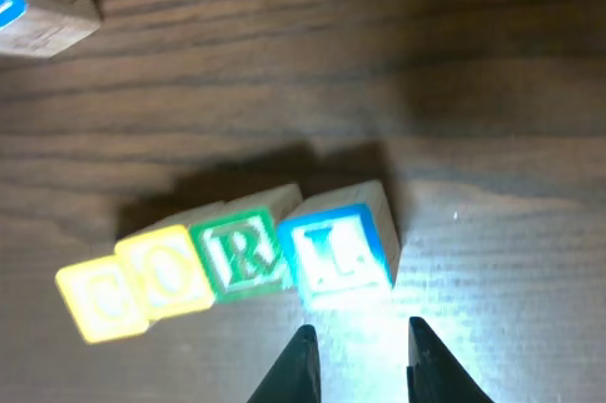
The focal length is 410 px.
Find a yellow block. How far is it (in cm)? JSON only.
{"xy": [158, 253], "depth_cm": 13.6}
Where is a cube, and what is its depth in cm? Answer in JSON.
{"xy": [338, 239], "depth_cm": 12.2}
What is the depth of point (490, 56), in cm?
12.8
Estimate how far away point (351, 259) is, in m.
0.123
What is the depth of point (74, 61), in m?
0.156
